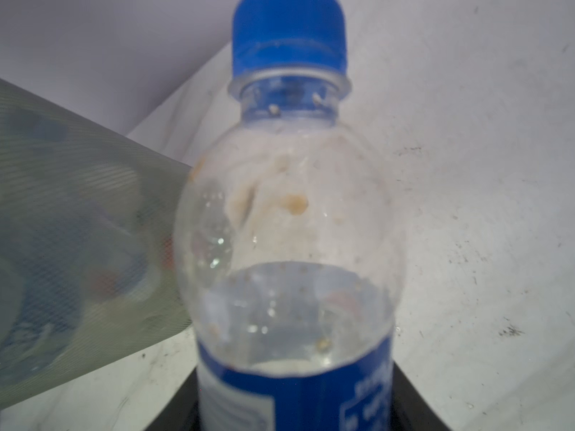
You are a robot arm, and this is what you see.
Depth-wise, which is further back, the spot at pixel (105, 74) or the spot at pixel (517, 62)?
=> The spot at pixel (105, 74).
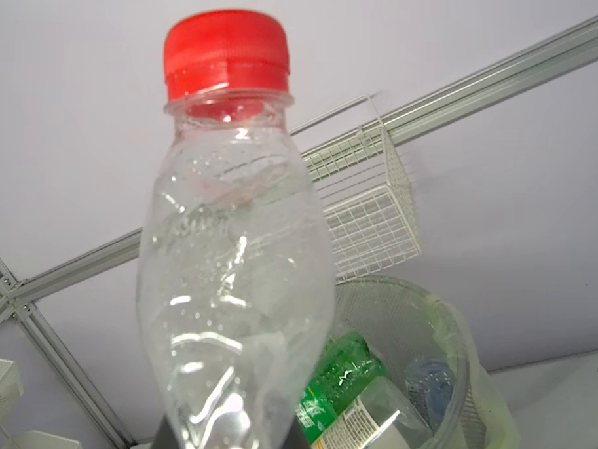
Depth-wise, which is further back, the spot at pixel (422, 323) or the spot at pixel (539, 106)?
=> The spot at pixel (539, 106).
